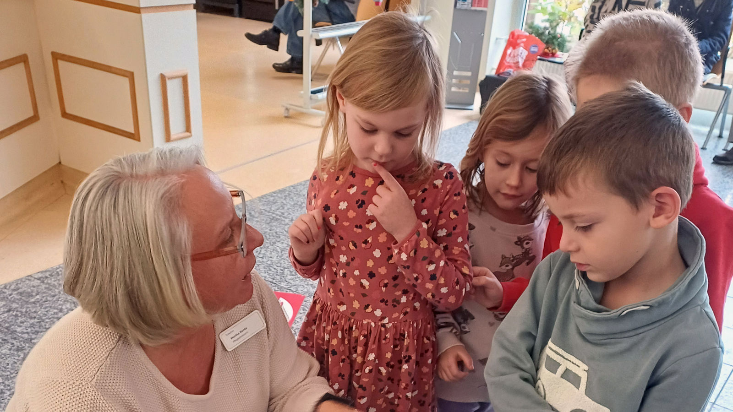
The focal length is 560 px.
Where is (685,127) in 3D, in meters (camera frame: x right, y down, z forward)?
(0.47, -0.12, 0.83)

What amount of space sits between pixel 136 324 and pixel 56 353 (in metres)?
0.13

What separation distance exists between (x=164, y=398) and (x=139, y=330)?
0.15 metres

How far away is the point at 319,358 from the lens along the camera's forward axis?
4.22 ft

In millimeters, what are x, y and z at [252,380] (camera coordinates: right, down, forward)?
(-230, 353, 1128)

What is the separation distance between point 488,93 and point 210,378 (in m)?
4.26

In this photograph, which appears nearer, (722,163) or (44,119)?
(44,119)

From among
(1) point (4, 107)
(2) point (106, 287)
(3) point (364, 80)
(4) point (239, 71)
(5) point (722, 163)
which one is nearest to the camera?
(2) point (106, 287)

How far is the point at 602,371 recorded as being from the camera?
85 cm

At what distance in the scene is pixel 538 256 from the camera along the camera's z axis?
50.9 inches

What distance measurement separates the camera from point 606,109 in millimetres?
834

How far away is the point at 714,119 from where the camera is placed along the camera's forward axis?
4.34m

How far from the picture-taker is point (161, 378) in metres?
0.96

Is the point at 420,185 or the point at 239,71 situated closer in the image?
the point at 420,185

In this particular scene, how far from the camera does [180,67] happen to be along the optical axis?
288 cm

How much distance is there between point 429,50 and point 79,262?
2.41ft

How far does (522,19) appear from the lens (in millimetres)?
5648

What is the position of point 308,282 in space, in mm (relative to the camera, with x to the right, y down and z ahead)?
(-255, 337, 2449)

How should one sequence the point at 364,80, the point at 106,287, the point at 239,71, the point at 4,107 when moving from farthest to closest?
the point at 239,71, the point at 4,107, the point at 364,80, the point at 106,287

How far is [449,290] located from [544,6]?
4.86 m

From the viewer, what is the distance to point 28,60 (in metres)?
2.84

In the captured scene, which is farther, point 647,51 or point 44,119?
point 44,119

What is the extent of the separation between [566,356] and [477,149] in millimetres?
539
